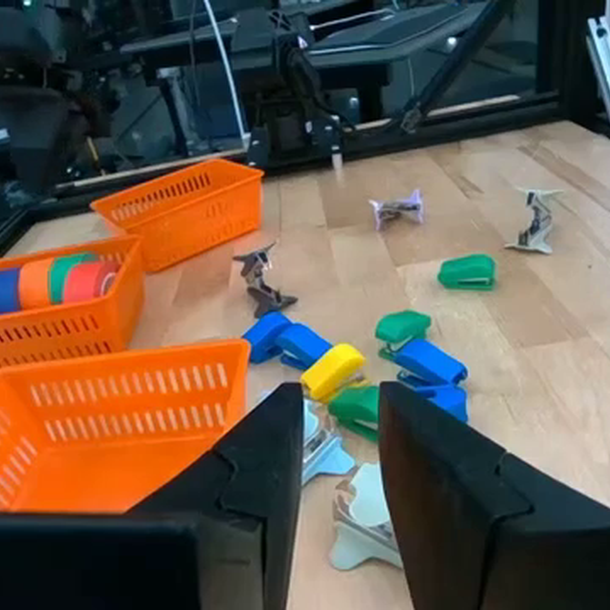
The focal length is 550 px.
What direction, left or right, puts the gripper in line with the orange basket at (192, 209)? Left
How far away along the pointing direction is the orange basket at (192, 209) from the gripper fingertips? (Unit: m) 0.433 m
